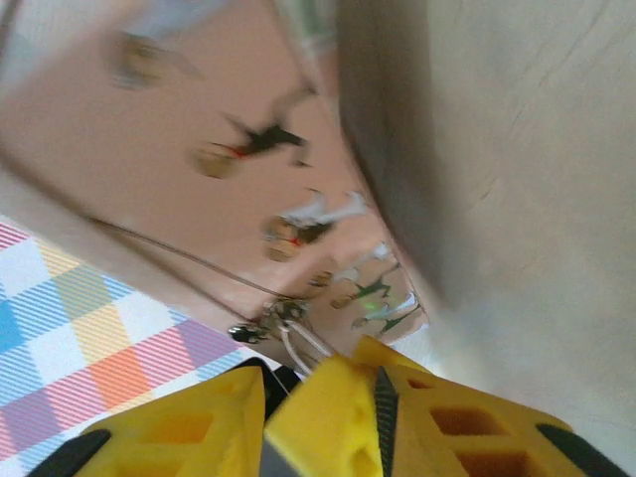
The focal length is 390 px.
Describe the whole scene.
Yellow gripper parts reach in from the bottom of the view, close to some shiny metal pieces and a thin cord. Behind them is a pinkish item printed with small cartoon-like figures, partly blurred. A colourful checked cloth lies on the left, and a plain greyish-beige surface fills the right.
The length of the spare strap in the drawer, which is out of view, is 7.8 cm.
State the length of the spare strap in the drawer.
The spare strap in the drawer is 7.8 cm long.
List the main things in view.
There are yellow gripper parts, a pinkish item printed with figures, shiny metal pieces, a thin cord, a multicoloured checked cloth and a plain greyish-beige surface.
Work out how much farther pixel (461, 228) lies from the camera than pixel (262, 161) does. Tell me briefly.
Close to 0.052 metres.
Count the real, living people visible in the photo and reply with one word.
Zero
